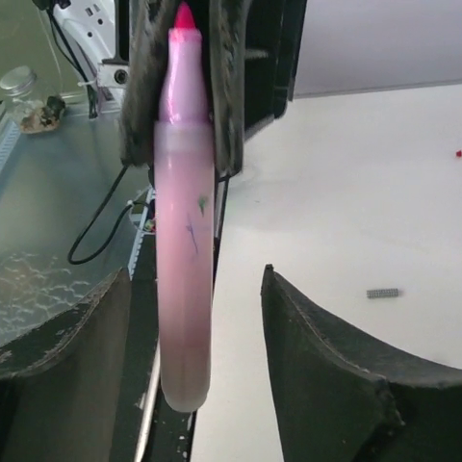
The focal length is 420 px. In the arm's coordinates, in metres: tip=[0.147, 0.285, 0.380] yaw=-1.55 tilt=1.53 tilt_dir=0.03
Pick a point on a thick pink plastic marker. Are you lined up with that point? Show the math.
Thick pink plastic marker: at (184, 132)
Going straight down, the gripper lands at: (196, 278)
Gap right in the picture ≈ 0.013 m, after correcting for the viewing angle (in raw pixels, the point is left of the landing spot)
Gap up in the picture ≈ -0.004 m
Picture right, in the arm's axes = (cos(yaw), sin(yaw)) = (cos(-1.55), sin(-1.55)) = (0.021, -1.000)
Picture up, in the arm's axes = (-sin(yaw), cos(yaw)) = (1.000, 0.021)
Move = gap right × picture right + gap up × picture up = 0.013 × (0.021, -1.000) + (-0.004) × (1.000, 0.021) = (-0.004, -0.013) m
Target = tip + move = (0.147, 0.285) + (-0.004, -0.013) = (0.143, 0.272) m
Length of the move = √((-0.004)² + (-0.013)²) = 0.014 m
Lined up (within 0.02 m)? 0.014 < 0.02, so yes
